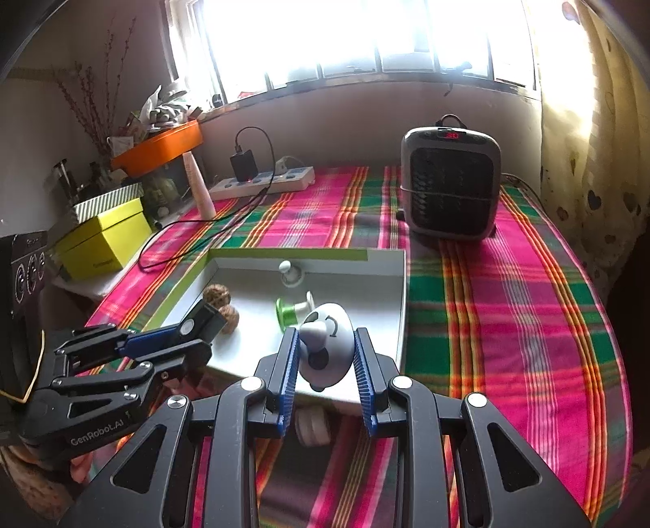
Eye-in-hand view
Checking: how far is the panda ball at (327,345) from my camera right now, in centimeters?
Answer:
11.0
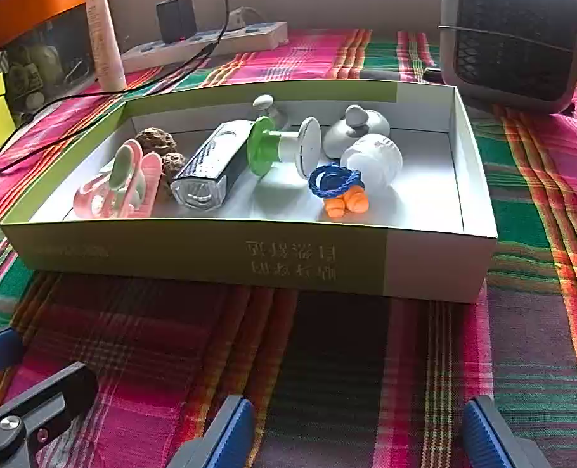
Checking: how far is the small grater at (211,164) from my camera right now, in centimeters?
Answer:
19.6
